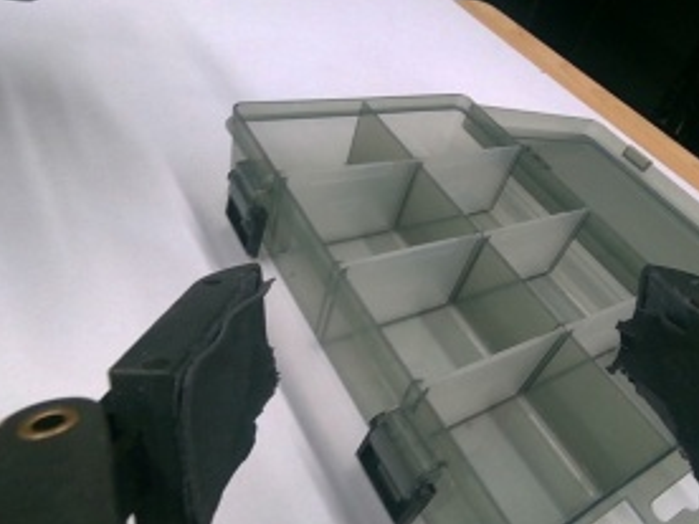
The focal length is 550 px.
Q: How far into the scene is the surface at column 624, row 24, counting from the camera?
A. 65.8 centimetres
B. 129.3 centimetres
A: B. 129.3 centimetres
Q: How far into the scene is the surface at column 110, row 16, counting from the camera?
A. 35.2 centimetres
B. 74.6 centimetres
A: A. 35.2 centimetres
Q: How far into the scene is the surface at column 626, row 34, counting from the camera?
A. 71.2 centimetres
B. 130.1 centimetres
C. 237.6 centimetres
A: B. 130.1 centimetres
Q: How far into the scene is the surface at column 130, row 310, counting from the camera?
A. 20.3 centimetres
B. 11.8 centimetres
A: A. 20.3 centimetres
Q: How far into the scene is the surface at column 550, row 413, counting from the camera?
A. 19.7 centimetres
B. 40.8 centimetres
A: A. 19.7 centimetres
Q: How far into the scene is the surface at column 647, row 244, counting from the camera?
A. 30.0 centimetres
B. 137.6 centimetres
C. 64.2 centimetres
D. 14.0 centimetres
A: A. 30.0 centimetres
